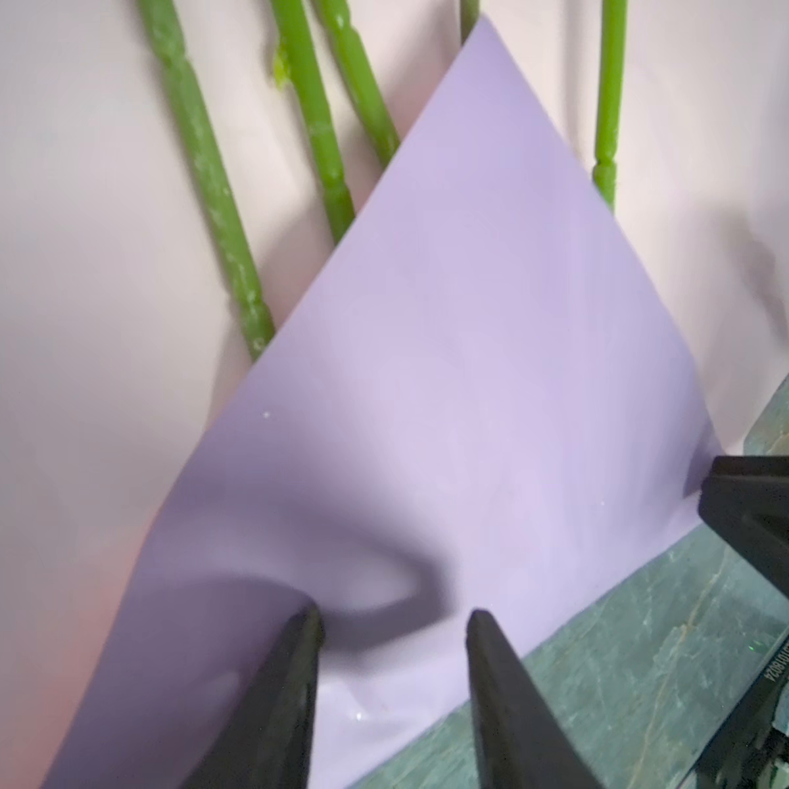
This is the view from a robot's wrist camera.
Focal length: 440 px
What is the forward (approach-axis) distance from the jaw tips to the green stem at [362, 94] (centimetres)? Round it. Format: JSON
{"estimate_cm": 3}
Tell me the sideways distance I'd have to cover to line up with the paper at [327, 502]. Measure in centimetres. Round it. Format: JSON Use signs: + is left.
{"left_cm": 1}
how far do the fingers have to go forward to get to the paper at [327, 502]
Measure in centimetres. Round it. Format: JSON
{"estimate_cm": 1}
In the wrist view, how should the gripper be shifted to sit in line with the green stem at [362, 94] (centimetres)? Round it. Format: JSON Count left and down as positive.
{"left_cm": 0, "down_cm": -10}
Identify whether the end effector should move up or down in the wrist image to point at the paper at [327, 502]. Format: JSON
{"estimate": "up"}
